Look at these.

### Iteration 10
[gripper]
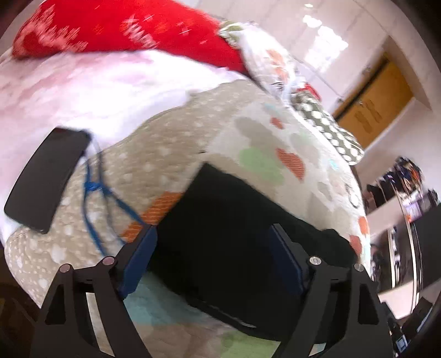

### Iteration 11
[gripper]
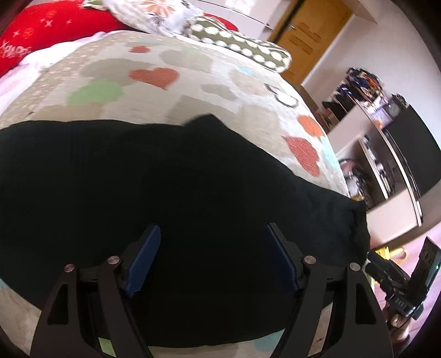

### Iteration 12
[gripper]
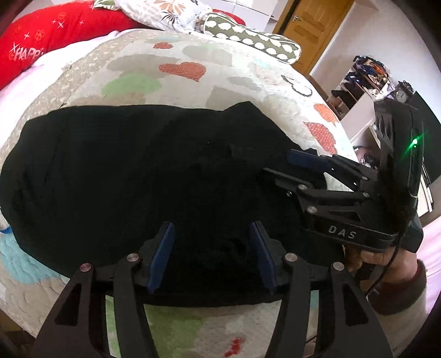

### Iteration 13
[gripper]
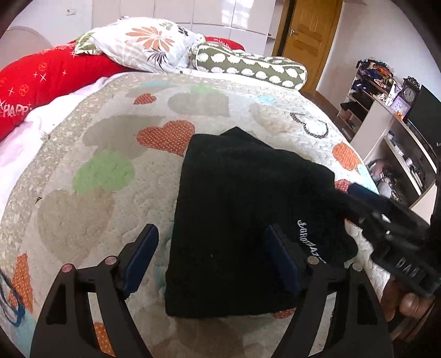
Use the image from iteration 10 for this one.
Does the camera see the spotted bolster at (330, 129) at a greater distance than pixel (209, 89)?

yes

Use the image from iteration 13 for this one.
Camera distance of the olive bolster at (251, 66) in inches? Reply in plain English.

The olive bolster at (251, 66) is at a depth of 18.1 inches.

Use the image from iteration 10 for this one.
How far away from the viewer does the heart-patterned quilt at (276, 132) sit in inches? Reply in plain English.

Looking through the camera, the heart-patterned quilt at (276, 132) is about 15.8 inches away.

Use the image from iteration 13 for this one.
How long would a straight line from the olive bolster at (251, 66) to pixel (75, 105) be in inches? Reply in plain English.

The 3D distance between the olive bolster at (251, 66) and pixel (75, 105) comes to 21.1 inches.

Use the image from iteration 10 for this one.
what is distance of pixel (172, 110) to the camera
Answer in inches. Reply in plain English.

Relative to the camera, pixel (172, 110) sits at a depth of 11.2 inches.

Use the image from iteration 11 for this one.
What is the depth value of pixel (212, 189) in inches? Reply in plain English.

Relative to the camera, pixel (212, 189) sits at a depth of 5.8 inches.

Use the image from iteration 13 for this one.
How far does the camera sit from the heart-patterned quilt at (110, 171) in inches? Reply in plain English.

Relative to the camera, the heart-patterned quilt at (110, 171) sits at a depth of 7.7 inches.

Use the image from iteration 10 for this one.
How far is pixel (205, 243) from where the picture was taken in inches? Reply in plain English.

The distance between the camera and pixel (205, 243) comes out to 5.9 inches.

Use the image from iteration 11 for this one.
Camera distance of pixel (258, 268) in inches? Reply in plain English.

The distance between the camera and pixel (258, 268) comes out to 5.1 inches.

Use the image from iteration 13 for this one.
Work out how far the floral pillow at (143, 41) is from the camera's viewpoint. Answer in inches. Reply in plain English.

The floral pillow at (143, 41) appears at a camera distance of 14.8 inches.

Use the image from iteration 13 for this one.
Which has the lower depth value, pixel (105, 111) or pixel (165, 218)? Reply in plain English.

Of pixel (105, 111) and pixel (165, 218), the one in front from the camera's view is pixel (165, 218).

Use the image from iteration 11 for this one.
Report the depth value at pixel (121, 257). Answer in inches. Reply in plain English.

The image puts pixel (121, 257) at a depth of 2.8 inches.

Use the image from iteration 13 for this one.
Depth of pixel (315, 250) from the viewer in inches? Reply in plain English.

Along the camera's viewing axis, pixel (315, 250) is 4.7 inches out.

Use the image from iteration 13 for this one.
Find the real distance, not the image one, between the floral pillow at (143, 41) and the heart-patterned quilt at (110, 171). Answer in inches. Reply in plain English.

The actual distance between the floral pillow at (143, 41) and the heart-patterned quilt at (110, 171) is close to 18.8 inches.

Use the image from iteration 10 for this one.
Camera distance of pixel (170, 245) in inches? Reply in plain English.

The estimated depth of pixel (170, 245) from the camera is 5.5 inches.

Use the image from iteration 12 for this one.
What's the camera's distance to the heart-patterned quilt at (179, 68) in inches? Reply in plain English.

By my estimate, the heart-patterned quilt at (179, 68) is 10.7 inches from the camera.

